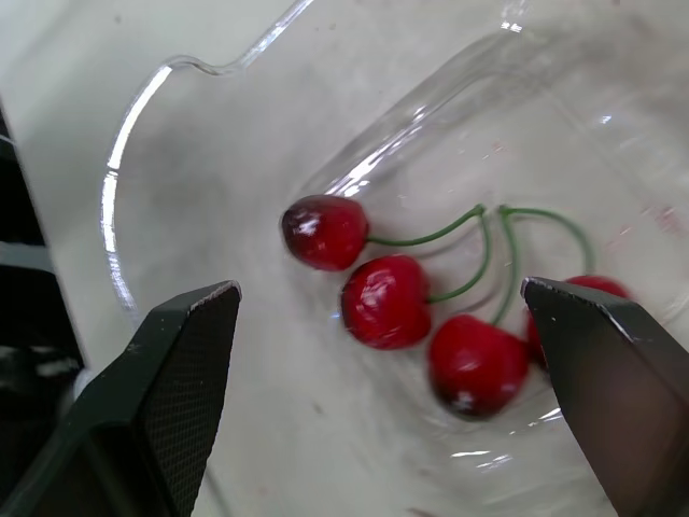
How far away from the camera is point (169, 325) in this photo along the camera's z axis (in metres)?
0.070

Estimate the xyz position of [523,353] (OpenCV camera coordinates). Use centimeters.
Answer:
(5.4, 2.9, 12.8)

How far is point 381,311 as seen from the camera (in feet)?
0.455

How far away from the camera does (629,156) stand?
12.8 cm

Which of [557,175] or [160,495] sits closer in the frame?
[160,495]

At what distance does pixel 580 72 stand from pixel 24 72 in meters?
0.316

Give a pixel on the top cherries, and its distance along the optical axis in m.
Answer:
[387,299], 0.139 m

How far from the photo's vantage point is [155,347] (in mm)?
66

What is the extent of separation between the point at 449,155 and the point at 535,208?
3.6cm

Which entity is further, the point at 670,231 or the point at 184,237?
the point at 184,237

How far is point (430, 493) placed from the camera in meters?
0.148

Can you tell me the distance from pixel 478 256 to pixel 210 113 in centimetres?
14.1

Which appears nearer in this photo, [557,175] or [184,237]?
[557,175]

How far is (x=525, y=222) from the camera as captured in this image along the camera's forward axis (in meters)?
0.141

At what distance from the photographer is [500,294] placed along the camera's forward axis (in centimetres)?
14.2

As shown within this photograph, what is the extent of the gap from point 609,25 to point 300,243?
121 millimetres

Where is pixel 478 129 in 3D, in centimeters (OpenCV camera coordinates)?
(4.6, -4.6, 15.0)

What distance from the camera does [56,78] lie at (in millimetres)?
254
